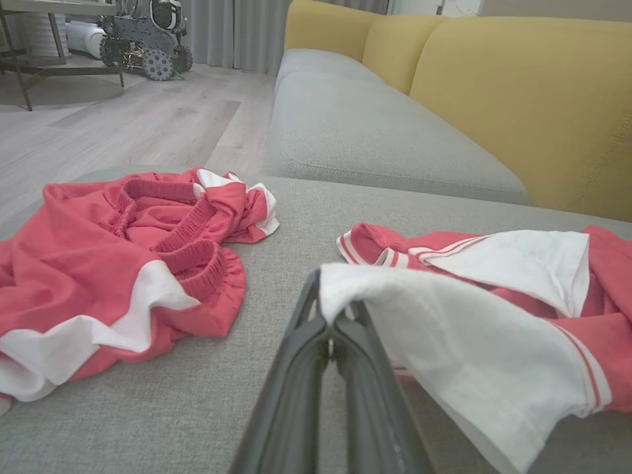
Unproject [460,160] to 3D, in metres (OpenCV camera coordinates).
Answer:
(0.306, -0.163, 0.676)

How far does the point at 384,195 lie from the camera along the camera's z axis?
41.8cm

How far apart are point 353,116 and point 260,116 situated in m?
1.360

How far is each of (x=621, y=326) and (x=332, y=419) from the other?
18.1 cm

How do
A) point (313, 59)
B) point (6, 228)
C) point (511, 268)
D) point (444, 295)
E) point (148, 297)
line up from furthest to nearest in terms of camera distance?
point (313, 59), point (6, 228), point (511, 268), point (148, 297), point (444, 295)

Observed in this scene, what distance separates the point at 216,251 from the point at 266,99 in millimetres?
2449

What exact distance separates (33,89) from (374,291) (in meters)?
2.498

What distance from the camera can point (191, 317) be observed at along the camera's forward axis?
0.186 meters

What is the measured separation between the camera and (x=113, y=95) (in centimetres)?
191.3

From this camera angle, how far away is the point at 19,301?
0.167m

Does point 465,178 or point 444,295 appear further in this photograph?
point 465,178

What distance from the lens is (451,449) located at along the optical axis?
164mm

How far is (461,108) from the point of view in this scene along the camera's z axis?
1057 millimetres

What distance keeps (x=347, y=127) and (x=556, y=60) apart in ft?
1.640

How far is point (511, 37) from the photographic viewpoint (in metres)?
0.881

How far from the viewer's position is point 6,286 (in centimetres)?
18.6

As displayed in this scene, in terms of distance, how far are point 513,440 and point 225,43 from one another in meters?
3.824

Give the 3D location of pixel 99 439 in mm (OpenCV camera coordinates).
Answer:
(-105, 98, 150)

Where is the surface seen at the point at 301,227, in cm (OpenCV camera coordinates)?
(-1.4, -0.9, 31.9)

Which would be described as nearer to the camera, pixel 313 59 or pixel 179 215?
pixel 179 215

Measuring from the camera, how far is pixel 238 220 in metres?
0.272

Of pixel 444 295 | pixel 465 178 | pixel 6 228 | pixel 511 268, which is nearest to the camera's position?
pixel 444 295

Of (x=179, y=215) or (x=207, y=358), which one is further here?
(x=179, y=215)
